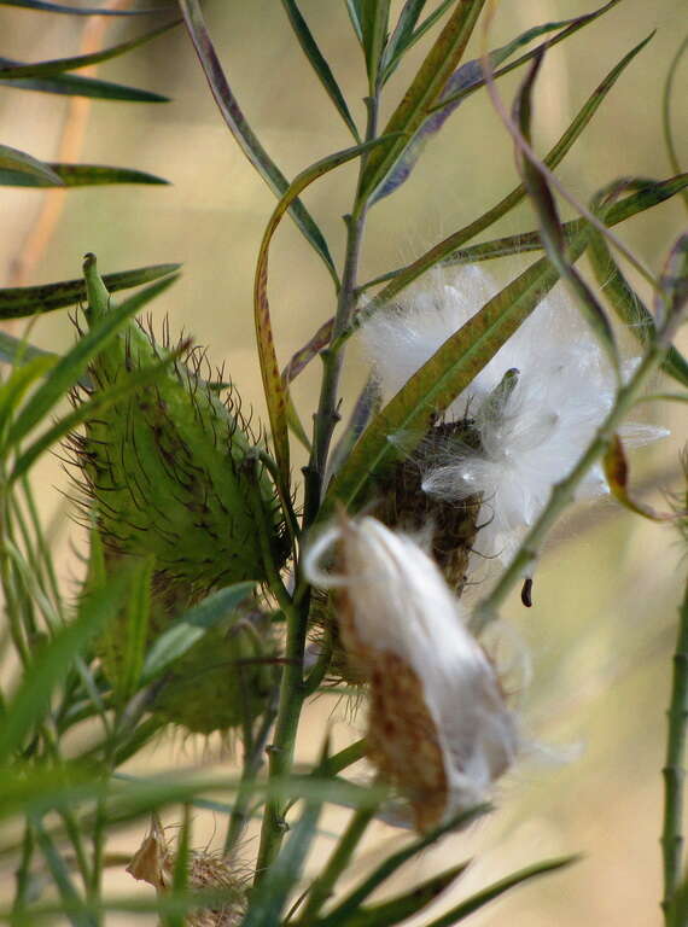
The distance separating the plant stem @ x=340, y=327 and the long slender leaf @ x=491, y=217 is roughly 4 cm.
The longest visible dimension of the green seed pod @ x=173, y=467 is 7 cm.
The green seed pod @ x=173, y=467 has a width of 3 cm.
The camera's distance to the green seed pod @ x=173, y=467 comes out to 30 cm.
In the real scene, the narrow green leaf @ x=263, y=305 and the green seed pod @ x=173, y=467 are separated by 4 cm, point to point.
